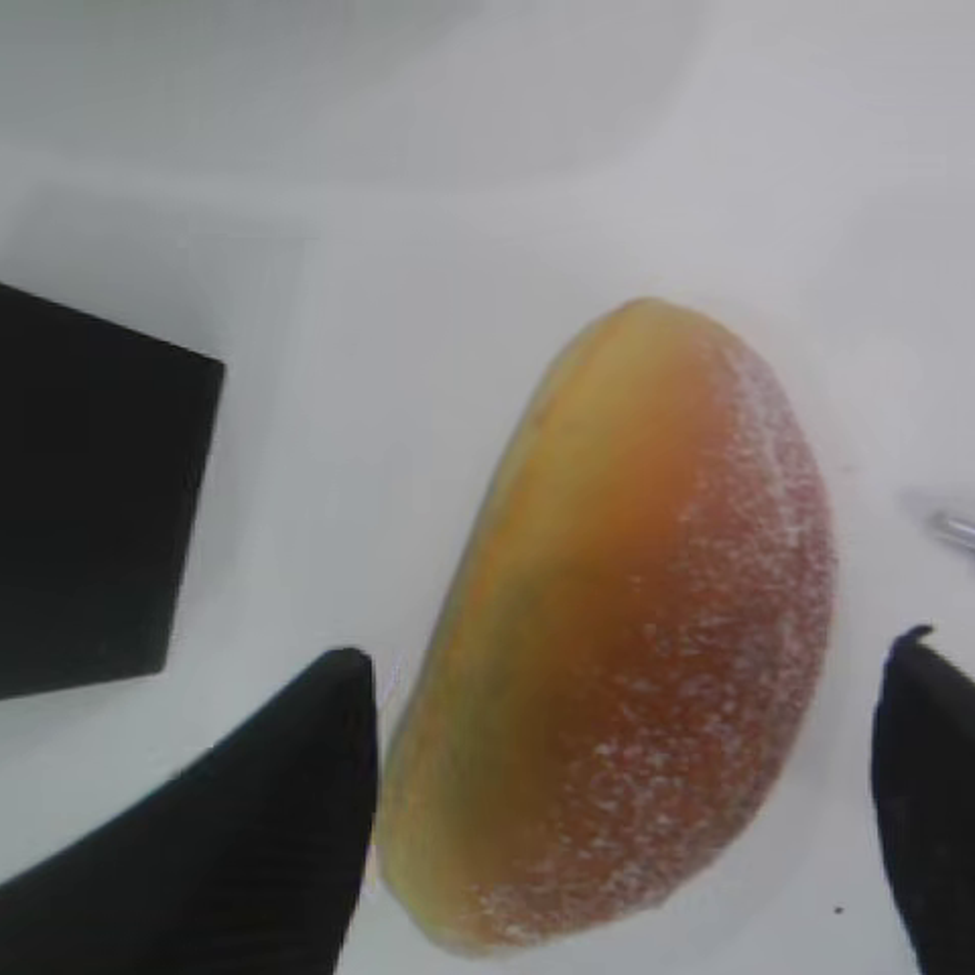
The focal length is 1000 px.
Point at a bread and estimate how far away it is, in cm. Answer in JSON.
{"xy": [596, 732], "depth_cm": 14.4}
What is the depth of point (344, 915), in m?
0.109
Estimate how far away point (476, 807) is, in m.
0.152
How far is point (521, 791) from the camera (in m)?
0.148
